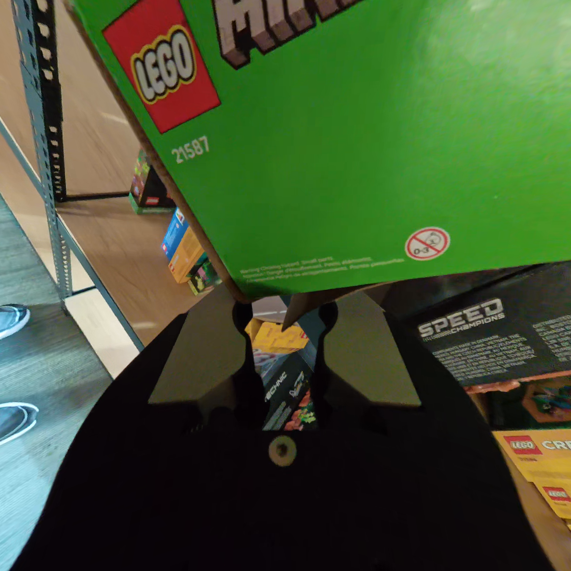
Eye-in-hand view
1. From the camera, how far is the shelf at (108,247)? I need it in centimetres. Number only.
59.3
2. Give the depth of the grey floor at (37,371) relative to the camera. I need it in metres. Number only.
0.893
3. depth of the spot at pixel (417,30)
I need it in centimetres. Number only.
4.1
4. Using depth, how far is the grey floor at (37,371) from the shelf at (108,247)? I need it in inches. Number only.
27.8
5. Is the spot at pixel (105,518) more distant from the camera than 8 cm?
nope
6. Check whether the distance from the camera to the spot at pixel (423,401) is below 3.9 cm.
nope
